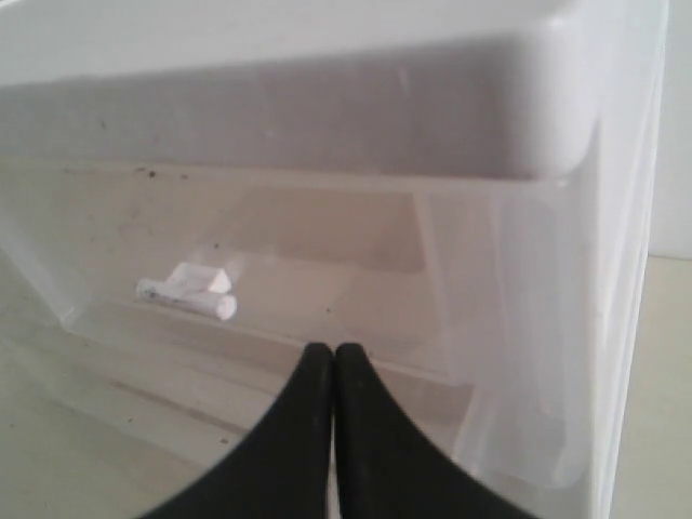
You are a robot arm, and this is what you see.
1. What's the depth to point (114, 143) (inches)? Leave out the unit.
4.0
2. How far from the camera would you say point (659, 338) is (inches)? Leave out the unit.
11.9
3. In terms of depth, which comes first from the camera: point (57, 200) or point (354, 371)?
point (354, 371)
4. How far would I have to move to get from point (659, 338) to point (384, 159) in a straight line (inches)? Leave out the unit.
11.6
